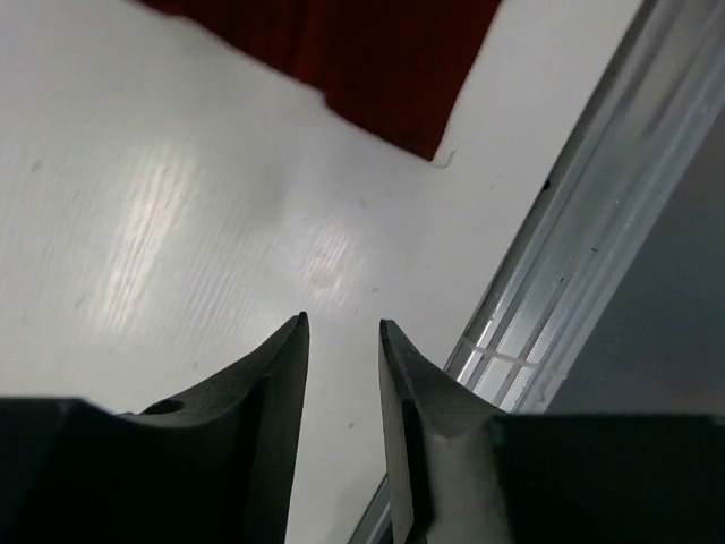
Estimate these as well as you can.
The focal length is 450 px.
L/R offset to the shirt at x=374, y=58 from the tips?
Best guess: 1.1 centimetres right.

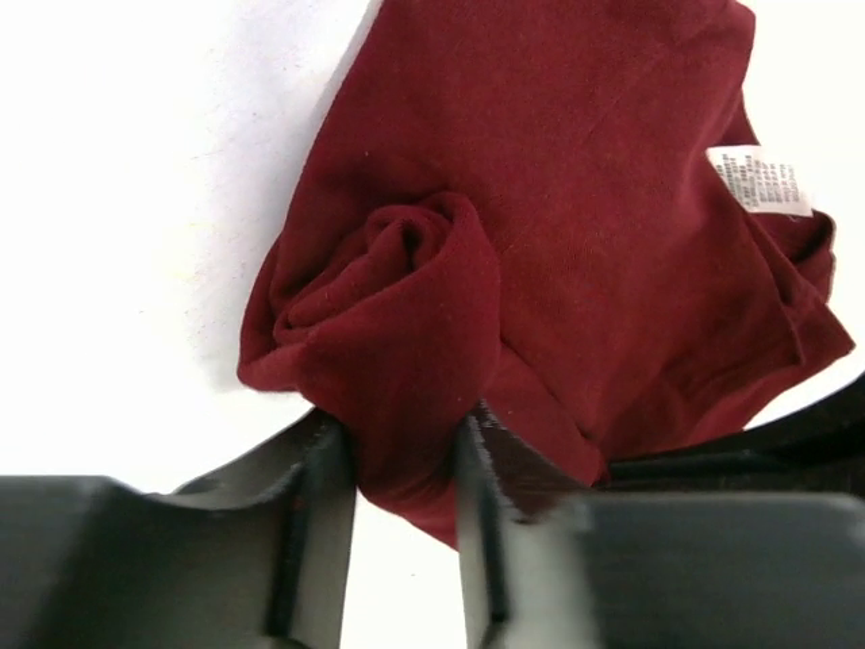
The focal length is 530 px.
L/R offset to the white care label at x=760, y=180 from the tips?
Best guess: 12.1 centimetres right.

